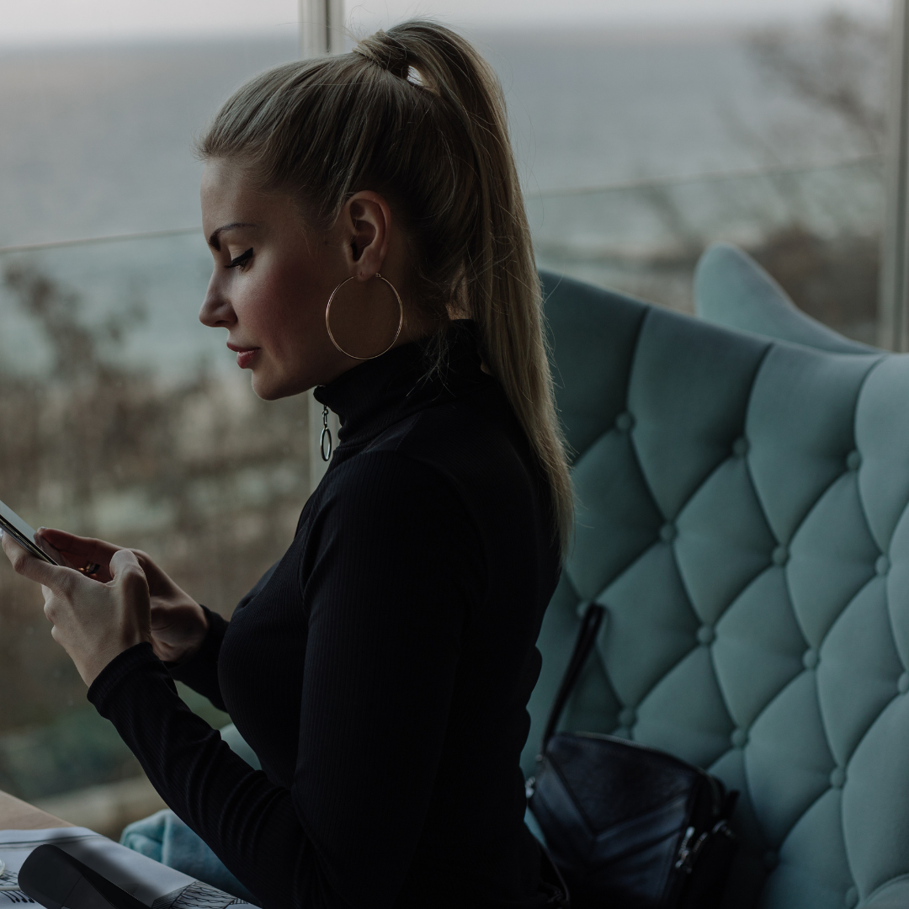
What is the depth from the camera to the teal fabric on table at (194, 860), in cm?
201.7
